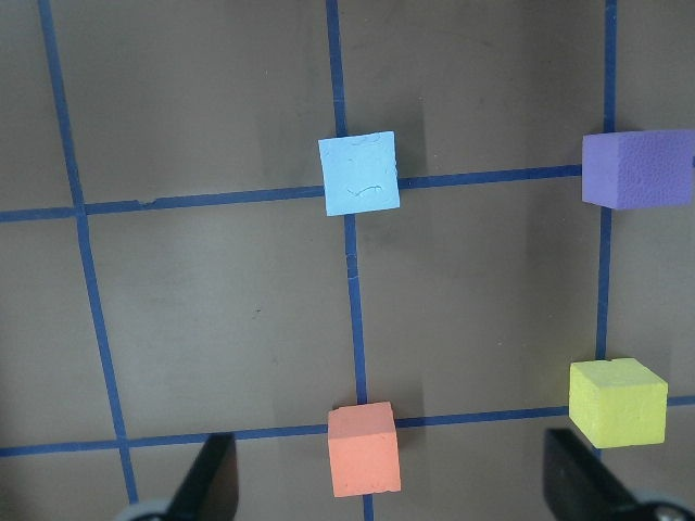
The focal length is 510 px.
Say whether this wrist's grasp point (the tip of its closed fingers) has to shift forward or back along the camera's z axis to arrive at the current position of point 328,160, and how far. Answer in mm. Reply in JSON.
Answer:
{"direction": "forward", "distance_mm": 235}

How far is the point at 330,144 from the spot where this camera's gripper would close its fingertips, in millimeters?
277

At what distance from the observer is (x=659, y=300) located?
484 millimetres

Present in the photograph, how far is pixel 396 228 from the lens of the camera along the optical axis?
468 mm

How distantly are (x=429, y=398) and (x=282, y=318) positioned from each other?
16.7 cm

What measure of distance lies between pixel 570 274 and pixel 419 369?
6.70 inches

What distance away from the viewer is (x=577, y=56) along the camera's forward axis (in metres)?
0.437

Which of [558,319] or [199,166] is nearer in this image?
[199,166]

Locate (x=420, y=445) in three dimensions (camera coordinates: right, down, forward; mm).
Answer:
(72, 188, 514)

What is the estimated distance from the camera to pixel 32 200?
45.9 cm

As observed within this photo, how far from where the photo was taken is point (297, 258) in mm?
473

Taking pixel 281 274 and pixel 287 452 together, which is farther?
pixel 287 452

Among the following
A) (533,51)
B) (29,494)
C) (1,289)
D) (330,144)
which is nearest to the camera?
(330,144)

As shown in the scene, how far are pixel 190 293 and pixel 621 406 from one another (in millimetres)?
404

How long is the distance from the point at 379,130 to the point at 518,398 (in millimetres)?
296

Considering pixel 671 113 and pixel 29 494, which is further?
pixel 29 494

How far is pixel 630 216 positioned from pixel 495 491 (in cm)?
30.7

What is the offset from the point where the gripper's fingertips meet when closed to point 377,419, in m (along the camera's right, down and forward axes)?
(0.014, 0.091, 0.313)

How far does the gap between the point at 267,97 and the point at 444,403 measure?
33.7 centimetres

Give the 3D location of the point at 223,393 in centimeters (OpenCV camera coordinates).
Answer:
(-12.6, 13.2, 50.1)

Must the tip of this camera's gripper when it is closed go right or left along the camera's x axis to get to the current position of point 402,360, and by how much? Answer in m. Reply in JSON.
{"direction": "right", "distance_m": 0.040}

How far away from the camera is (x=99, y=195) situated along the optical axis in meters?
0.459

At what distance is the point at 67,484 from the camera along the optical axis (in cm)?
52.2

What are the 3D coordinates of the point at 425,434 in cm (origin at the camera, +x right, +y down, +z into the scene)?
(7.6, 17.7, 51.2)

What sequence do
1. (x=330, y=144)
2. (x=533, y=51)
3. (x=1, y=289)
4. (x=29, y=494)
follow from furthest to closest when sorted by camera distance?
(x=29, y=494) > (x=1, y=289) > (x=533, y=51) > (x=330, y=144)

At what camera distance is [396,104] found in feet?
1.457

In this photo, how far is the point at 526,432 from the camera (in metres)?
0.512
